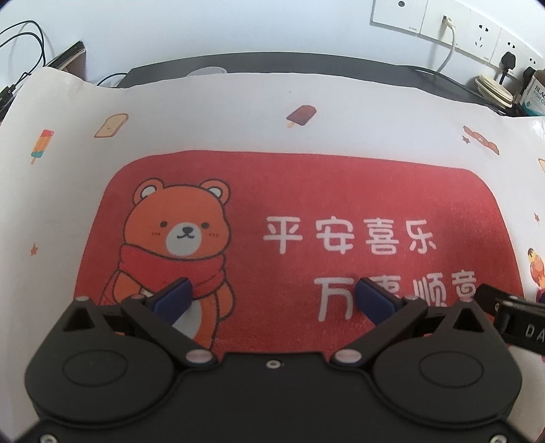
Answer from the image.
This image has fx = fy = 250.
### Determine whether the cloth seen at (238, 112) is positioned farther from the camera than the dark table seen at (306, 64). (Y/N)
N

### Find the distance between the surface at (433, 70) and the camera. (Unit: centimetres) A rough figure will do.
35 centimetres

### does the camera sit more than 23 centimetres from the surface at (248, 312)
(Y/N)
N

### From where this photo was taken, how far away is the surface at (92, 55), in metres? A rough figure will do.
0.29 metres

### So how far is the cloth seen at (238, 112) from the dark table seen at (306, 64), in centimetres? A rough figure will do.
16 centimetres

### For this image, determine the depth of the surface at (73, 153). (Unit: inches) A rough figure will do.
8 inches

